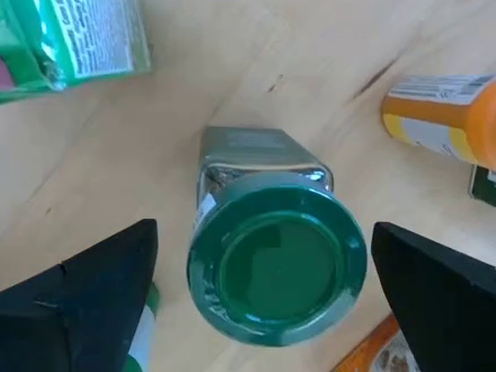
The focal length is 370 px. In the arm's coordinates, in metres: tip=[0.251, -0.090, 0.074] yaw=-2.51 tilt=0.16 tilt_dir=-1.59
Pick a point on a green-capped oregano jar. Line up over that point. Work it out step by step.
Green-capped oregano jar: at (265, 202)
Spot straight below the gripper: (233, 173)
Gap right in the picture ≈ -0.003 m
Gap up in the picture ≈ 0.017 m, ignoring height (the point only appears below the landing spot because of the viewpoint)
Picture right, in the arm's axes = (cos(yaw), sin(yaw)) = (cos(-2.51), sin(-2.51)) = (-0.807, -0.590)
Picture up, in the arm's axes = (-sin(yaw), cos(yaw)) = (0.590, -0.807)
Move = gap right × picture right + gap up × picture up = -0.003 × (-0.807, -0.590) + 0.017 × (0.590, -0.807) = (0.012, -0.012) m
Target = tip + move = (0.251, -0.090) + (0.012, -0.012) = (0.263, -0.102) m
Distance to move = √(0.012² + (-0.012)²) = 0.017 m
Lined up before moving (within 0.02 m)? 0.017 < 0.02, so yes
